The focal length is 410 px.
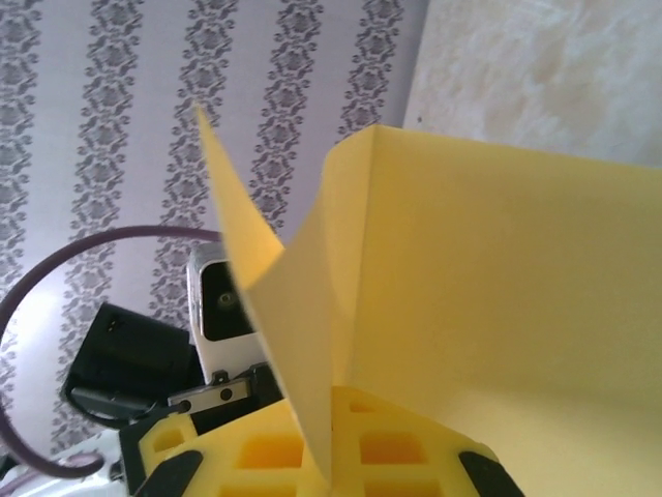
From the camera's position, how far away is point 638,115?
0.255 metres

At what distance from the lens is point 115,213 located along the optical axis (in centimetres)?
61.3

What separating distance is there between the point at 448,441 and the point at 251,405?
0.143m

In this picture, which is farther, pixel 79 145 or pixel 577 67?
pixel 79 145

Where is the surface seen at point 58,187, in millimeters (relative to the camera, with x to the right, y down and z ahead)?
(-395, -94, 583)

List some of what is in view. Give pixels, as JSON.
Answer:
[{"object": "sheet", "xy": [497, 311]}]

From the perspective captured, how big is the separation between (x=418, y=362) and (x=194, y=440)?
127 mm

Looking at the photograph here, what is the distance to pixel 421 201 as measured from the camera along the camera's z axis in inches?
6.90

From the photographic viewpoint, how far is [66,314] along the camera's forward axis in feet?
2.094

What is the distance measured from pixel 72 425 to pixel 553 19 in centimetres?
88.0

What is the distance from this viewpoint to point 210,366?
0.621ft

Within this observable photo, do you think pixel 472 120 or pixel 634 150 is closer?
pixel 634 150

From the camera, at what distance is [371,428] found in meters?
0.070

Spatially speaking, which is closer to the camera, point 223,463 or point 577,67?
point 223,463

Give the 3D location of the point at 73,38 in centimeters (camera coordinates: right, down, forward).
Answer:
(-34.3, -28.5, 53.6)

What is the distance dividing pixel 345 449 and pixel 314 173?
0.632 meters

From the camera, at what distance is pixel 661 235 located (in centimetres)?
18.6

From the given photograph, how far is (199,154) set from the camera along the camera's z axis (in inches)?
24.37
